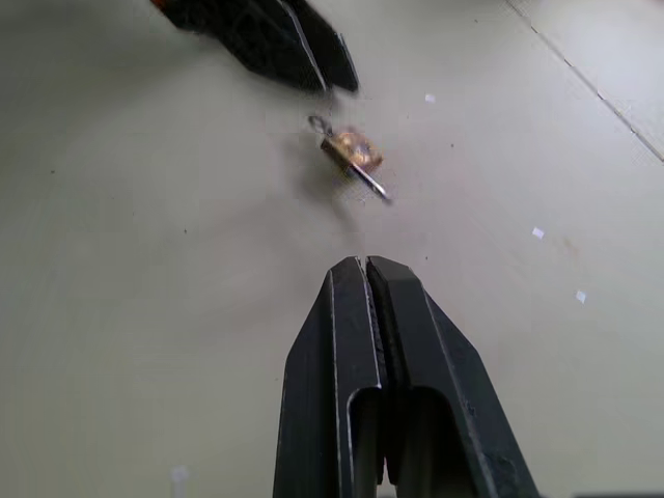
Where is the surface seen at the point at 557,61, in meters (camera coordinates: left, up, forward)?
(-0.143, 0.115, 0.250)

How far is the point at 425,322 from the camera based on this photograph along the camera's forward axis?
68 millimetres

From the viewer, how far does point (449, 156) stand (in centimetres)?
20.7

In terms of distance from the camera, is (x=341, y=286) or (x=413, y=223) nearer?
(x=341, y=286)

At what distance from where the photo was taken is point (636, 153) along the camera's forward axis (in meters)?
0.226

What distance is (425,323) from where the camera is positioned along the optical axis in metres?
0.068

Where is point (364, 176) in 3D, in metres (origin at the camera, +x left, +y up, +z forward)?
(-0.018, 0.034, 0.194)

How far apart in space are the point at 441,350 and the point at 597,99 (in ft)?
0.819

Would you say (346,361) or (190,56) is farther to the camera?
(190,56)

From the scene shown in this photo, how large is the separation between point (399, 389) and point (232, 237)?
0.416 feet

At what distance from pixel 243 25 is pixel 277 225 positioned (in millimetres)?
99

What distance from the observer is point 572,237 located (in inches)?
7.78

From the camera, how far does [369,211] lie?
0.189 m

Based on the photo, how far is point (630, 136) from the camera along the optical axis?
231mm

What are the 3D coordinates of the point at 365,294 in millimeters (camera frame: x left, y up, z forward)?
(-7, -9, 75)

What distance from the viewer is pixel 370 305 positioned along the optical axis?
2.92 inches

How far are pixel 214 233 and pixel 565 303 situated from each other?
0.158m

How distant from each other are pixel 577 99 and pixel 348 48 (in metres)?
0.139

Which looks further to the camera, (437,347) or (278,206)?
(278,206)

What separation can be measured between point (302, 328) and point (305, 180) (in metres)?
0.128

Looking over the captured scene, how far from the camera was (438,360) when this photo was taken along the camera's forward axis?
6.3 centimetres
